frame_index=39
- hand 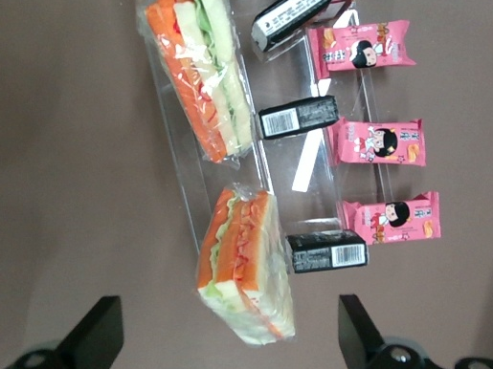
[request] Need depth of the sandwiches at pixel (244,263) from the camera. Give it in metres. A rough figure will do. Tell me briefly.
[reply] I'd estimate 0.25 m.
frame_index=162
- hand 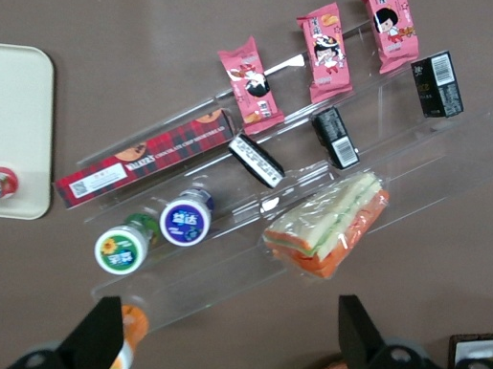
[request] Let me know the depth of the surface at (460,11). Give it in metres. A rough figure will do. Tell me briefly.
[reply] Close to 0.53 m.
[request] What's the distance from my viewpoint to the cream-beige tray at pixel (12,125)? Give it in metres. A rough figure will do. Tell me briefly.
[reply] Approximately 0.57 m.
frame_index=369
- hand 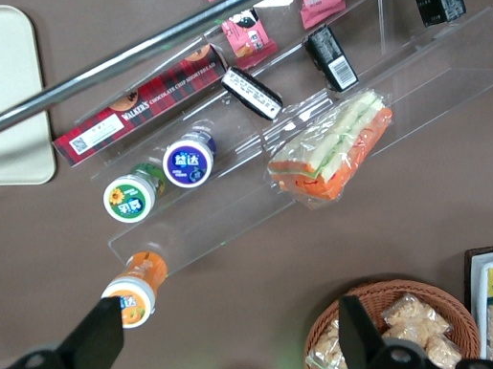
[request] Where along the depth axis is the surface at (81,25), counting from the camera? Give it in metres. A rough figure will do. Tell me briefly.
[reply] The depth is 0.53 m.
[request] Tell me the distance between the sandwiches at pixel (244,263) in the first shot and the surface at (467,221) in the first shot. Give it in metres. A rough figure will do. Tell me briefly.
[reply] roughly 0.41 m
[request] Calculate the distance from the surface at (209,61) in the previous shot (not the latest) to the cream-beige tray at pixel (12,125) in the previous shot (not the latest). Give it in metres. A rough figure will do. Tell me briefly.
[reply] Around 0.32 m.
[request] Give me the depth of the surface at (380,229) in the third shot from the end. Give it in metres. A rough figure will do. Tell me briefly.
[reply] That's 0.44 m.
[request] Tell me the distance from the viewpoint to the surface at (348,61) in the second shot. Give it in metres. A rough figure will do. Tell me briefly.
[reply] The depth is 0.55 m.
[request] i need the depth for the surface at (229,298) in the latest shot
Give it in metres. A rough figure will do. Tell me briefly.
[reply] About 0.66 m from the camera.
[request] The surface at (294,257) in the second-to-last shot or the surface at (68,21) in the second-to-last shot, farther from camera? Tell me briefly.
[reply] Farther: the surface at (68,21) in the second-to-last shot
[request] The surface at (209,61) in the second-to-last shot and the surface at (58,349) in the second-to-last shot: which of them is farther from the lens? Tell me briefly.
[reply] The surface at (209,61) in the second-to-last shot is more distant.
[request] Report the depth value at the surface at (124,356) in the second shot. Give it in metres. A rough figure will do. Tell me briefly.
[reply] About 0.38 m.
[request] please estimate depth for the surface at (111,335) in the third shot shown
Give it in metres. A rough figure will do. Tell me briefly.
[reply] I'd say 0.13 m.
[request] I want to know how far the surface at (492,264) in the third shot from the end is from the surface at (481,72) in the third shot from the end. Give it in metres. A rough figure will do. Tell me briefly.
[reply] Around 0.27 m, point to point.
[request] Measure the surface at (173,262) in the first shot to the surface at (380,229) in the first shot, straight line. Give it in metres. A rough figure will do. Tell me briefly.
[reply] Best guess: 0.27 m.
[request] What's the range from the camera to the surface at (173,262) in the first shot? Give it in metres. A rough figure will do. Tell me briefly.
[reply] Maybe 0.50 m.
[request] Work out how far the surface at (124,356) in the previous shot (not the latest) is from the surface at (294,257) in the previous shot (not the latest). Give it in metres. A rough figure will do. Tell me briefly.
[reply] 0.20 m
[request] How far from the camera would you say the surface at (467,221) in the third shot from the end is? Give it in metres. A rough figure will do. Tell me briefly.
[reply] 0.51 m, roughly.
